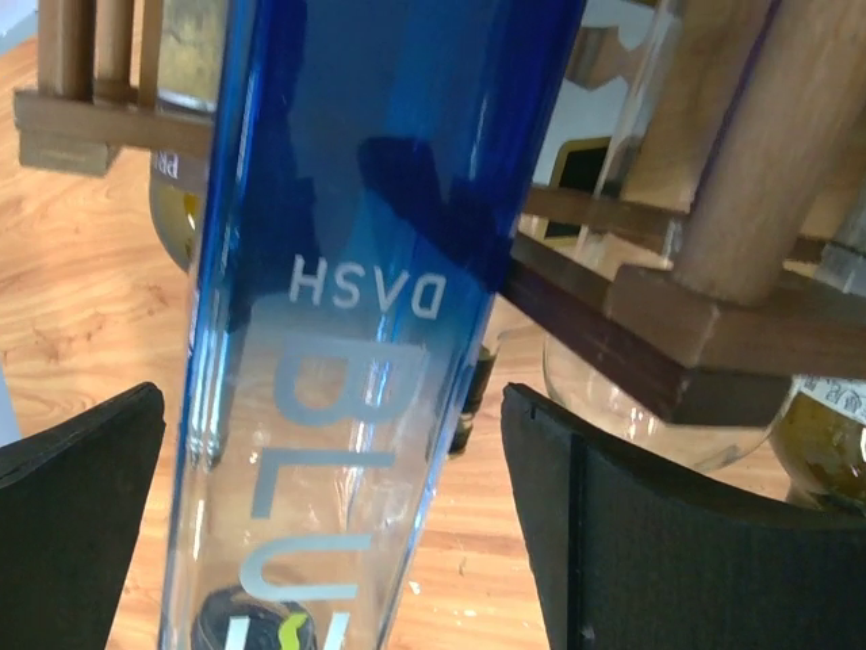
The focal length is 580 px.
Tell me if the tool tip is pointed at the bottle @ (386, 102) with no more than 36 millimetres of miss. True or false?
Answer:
False
